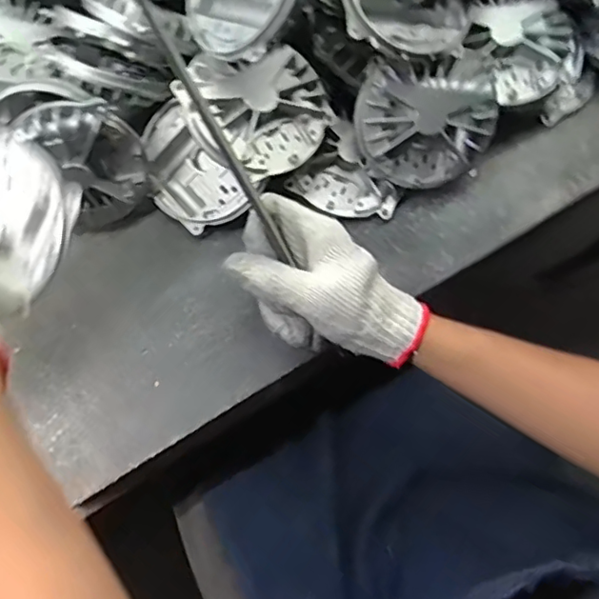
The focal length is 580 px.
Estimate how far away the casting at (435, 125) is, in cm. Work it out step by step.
Opposite edges: (353, 125), (498, 125)
True span ≈ 11.6 cm
Span in pixels = 498 - 353 = 145 px
Distance = focal length · true span / span in pixels = 580 · 11.6 / 145 = 46.4 cm
